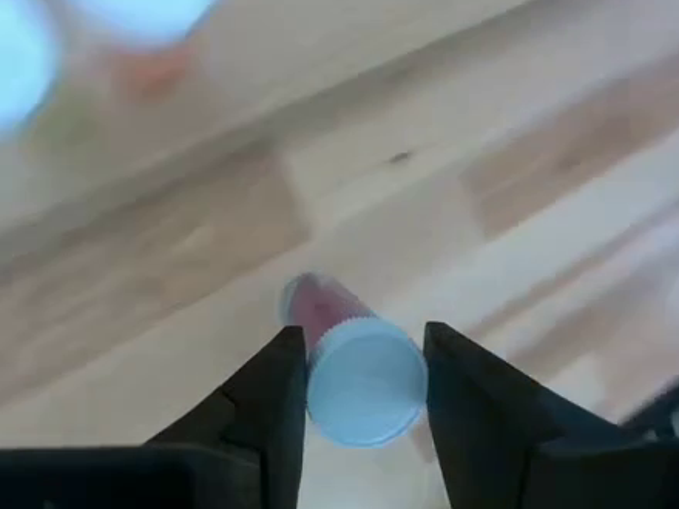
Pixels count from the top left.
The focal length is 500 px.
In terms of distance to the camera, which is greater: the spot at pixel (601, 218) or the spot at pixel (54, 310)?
spot at pixel (601, 218)
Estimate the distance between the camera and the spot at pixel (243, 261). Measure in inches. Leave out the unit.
7.9
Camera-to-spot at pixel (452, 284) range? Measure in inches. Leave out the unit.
9.3
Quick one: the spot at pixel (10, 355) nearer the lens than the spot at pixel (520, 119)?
yep
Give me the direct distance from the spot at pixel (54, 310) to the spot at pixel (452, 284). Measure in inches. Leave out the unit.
6.6
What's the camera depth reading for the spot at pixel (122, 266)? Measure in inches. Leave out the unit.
7.2
